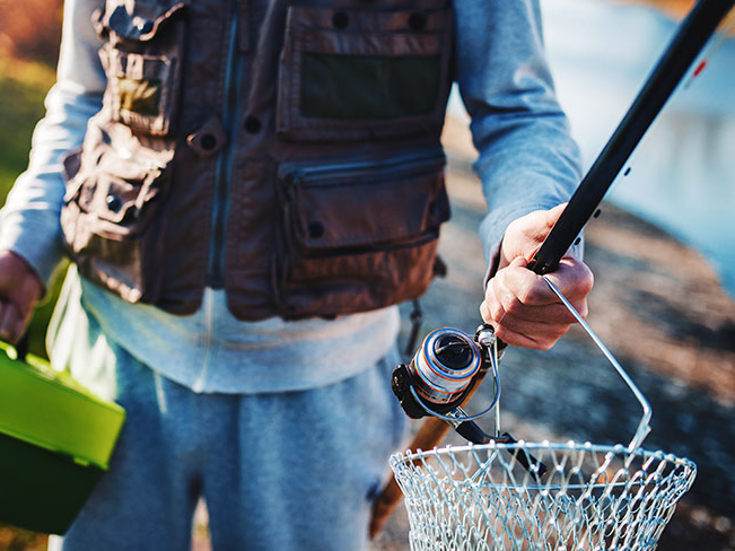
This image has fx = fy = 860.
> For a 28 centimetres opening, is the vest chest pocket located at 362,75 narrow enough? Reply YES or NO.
YES
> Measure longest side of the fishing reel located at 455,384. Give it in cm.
~14.4 centimetres
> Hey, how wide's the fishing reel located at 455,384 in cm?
~9.7 centimetres
